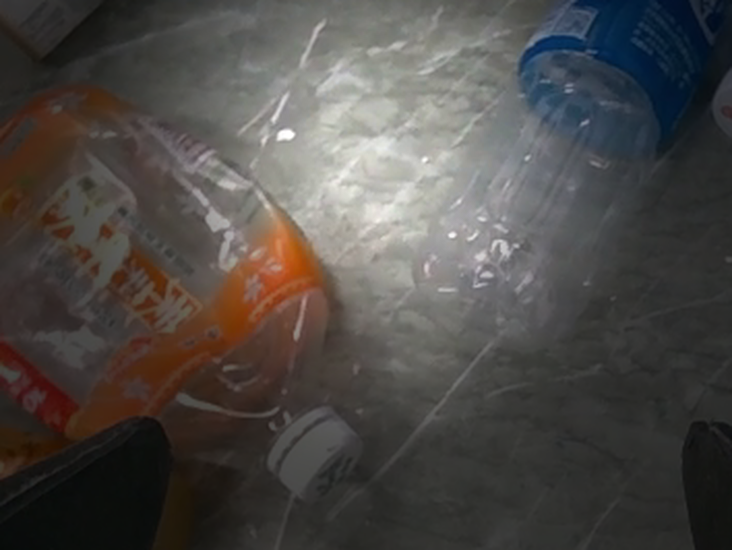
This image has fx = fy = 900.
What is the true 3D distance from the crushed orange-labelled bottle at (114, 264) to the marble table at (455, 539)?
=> approx. 17 cm
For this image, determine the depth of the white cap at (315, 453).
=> approx. 30 cm
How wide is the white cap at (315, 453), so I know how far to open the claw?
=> approx. 3 cm
